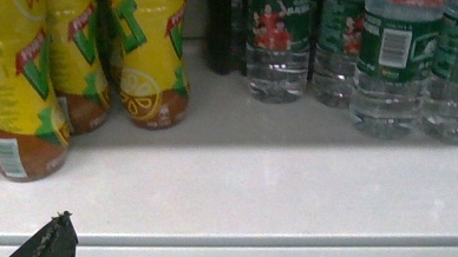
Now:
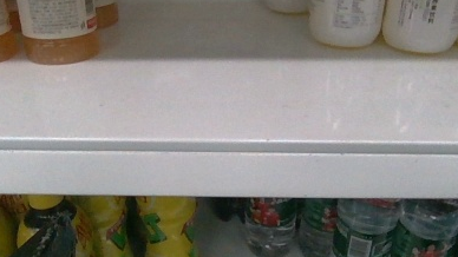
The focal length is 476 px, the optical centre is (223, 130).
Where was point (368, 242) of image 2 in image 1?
[408, 34]
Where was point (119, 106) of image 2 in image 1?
out of view
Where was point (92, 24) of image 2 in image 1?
out of view
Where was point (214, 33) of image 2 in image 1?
out of view
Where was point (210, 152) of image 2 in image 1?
out of view
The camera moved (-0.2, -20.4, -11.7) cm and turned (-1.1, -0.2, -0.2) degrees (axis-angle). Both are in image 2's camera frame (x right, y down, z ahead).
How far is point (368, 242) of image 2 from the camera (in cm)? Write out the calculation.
Same point in image 1: (408, 34)
Lens distortion: small
Without the rotation = (408, 34) rotated by (1.1, 0.2, 0.2) degrees = (411, 25)
Disparity in y = 25 - 242 = -217 px
Pixels from centre = 25 - 130 = -105 px
Depth = (focal length · move down - pixels from centre · move ahead) / disparity = (476 · (-20.4) - (-105) · (-11.7)) / (-217) = (-9710.4 - 1228.5) / (-217) = -10938.9 / (-217) = 50.4 cm
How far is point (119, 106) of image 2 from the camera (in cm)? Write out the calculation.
Same point in image 1: out of view, so can't triangulate
Depth by eye ≈ 33.4 cm
